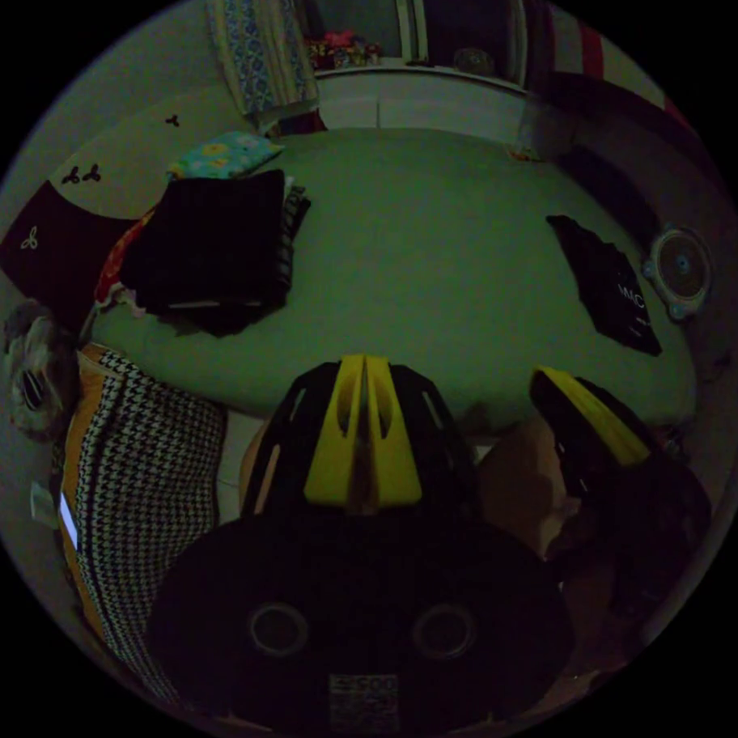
### Estimate the distance that separates pixel (216,382) and pixel (273,401). In cm, please. Answer in JSON.
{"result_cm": 17.5}

### please estimate depth for pixel (251,310)
In cm, please. Answer in JSON.
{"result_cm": 48.6}

### Could you estimate how far pixel (294,352) is from the camera (cm)? Answer in JSON.
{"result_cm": 48.4}

### How far is pixel (522,328) from pixel (251,310) (cm)? Answer in JSON.
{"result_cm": 63.9}

### Work out how far pixel (455,196) is from the camera's viewpoint. In cm, please. Answer in JSON.
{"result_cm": 58.2}

